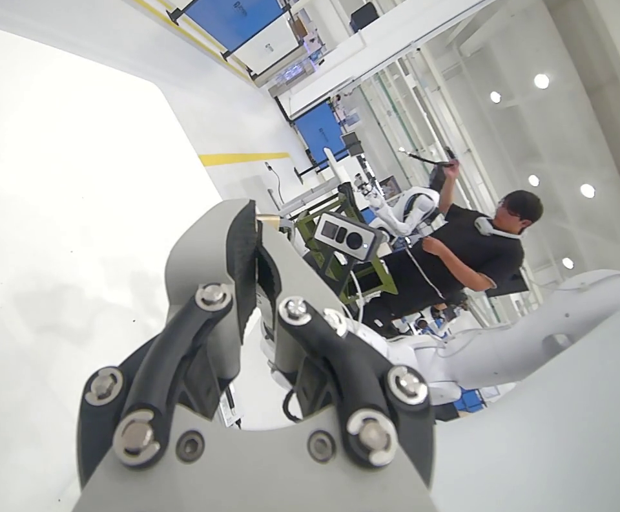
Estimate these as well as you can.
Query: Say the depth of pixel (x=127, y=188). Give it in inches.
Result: 17.8 in
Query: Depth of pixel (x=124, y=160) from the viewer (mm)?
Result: 469 mm
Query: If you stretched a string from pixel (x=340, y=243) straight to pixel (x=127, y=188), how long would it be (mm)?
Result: 353 mm
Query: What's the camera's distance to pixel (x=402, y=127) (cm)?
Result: 691.9 cm
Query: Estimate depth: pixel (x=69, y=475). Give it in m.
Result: 0.252 m
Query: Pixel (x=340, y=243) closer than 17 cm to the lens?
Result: no
